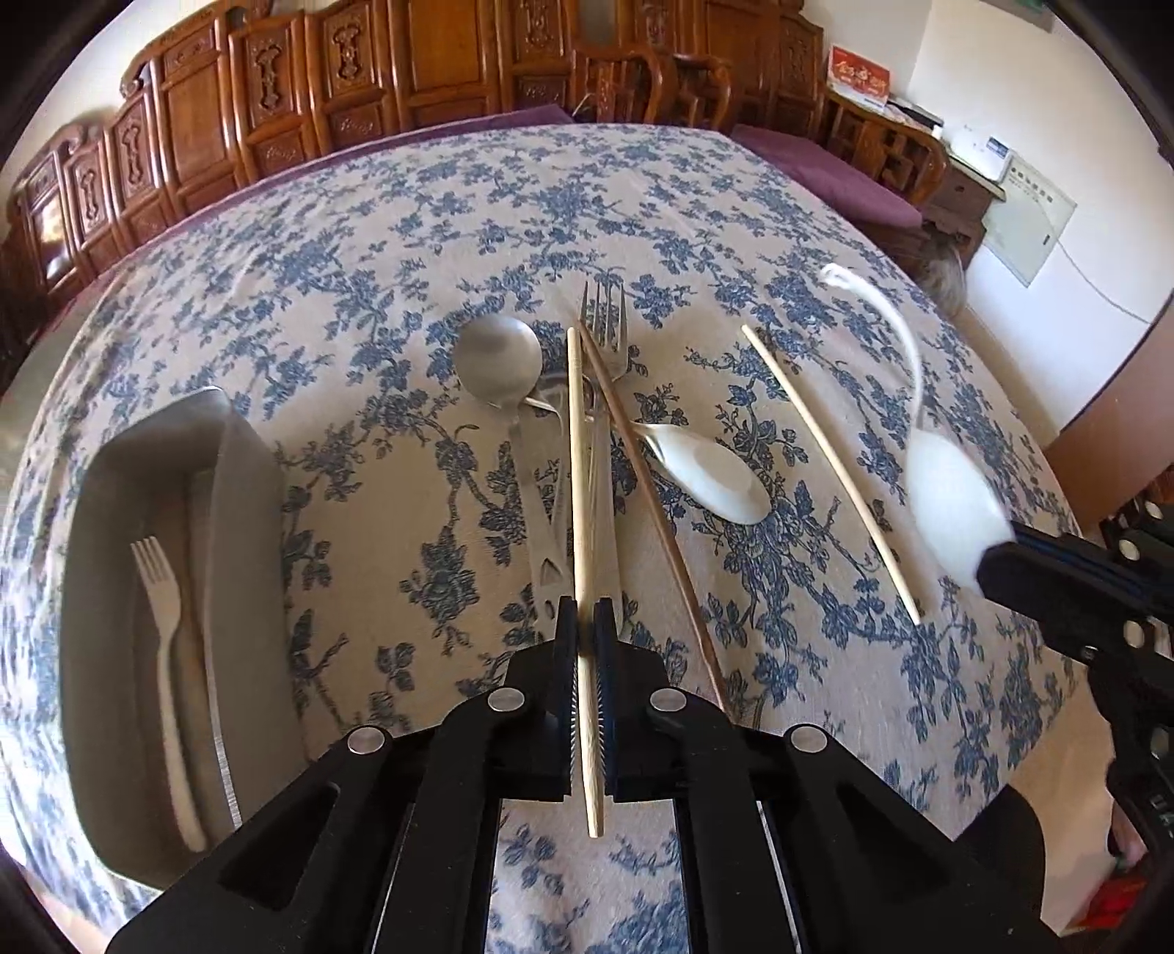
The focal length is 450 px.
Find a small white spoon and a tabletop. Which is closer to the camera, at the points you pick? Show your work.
Small white spoon: pixel (712, 474), depth ≈ 18.3 cm
Tabletop: pixel (734, 221), depth ≈ 33.5 cm
Comparison: 18.3 < 33.5
Closer to the camera: small white spoon
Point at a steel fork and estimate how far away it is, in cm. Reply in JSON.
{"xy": [604, 323], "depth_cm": 24.8}
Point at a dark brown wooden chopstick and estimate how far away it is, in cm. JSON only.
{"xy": [646, 485], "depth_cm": 19.3}
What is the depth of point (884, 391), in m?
0.241
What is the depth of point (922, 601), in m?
0.175
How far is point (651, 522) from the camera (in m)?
0.189
